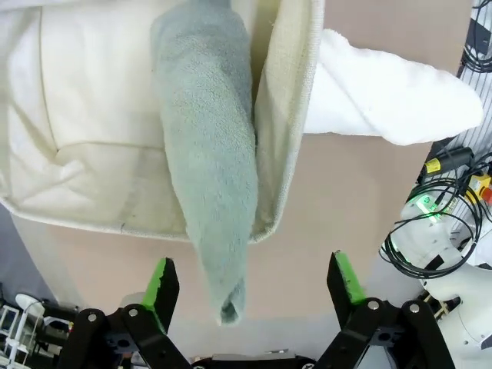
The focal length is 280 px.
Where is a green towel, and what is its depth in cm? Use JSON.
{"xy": [201, 41], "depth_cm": 19.8}
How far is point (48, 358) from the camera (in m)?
1.687
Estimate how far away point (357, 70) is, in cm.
21.7
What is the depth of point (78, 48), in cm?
23.3
